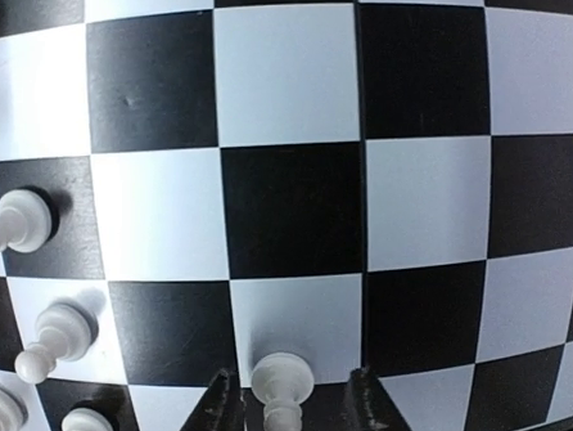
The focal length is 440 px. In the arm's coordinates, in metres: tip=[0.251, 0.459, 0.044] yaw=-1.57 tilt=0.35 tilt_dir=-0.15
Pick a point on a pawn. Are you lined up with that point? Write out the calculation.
Pawn: at (282, 403)
Going straight down, the gripper lands at: (294, 389)
Gap right in the picture ~ -0.002 m
Gap up in the picture ~ -0.003 m
Picture right, in the arm's axes = (cos(yaw), sin(yaw)) = (cos(-1.57), sin(-1.57)) = (0.001, -1.000)
Picture up, in the arm's axes = (-sin(yaw), cos(yaw)) = (1.000, 0.001)
Move = gap right * picture right + gap up * picture up = -0.002 * (0.001, -1.000) + (-0.003) * (1.000, 0.001) = (-0.003, 0.002) m
Goal = tip + move = (0.251, 0.459) + (-0.003, 0.002) = (0.248, 0.461) m
Distance to move = sqrt((-0.003)**2 + 0.002**2) = 0.004 m
Lined up (within 0.02 m)? 0.004 < 0.02, so yes
